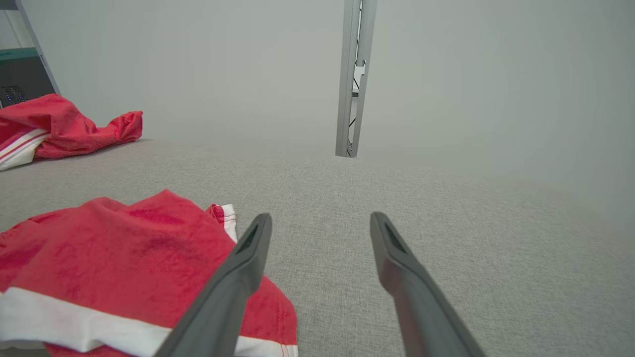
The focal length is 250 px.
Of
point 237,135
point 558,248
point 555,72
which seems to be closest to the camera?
point 558,248

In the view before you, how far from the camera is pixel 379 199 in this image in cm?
30.4

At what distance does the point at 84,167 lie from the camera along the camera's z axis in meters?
0.35

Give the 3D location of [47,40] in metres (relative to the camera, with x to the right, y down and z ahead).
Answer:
(-0.825, -0.423, 0.704)

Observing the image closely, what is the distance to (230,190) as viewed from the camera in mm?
300

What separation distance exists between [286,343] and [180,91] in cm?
76.8

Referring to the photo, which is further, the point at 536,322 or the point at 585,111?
the point at 585,111

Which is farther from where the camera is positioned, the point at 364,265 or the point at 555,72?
the point at 555,72

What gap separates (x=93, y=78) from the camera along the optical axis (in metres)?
0.74

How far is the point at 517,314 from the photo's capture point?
176mm

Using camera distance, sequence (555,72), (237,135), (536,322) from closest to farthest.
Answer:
(536,322)
(555,72)
(237,135)

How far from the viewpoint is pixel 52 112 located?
35.4cm

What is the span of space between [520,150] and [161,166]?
796 mm

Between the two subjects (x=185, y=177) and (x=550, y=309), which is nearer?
(x=550, y=309)

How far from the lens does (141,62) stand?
69.1cm

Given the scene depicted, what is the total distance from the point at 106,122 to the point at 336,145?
78.4 cm

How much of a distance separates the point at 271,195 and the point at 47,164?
0.38 meters

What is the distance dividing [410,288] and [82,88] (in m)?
1.10

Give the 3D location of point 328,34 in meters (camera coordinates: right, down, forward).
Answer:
(0.032, -0.340, 0.580)

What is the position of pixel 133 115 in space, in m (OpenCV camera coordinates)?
(-0.353, -0.121, 0.471)

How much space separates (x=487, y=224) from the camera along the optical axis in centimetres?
27.4

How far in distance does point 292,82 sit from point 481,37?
0.45 meters

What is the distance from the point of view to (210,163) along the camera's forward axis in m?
0.37
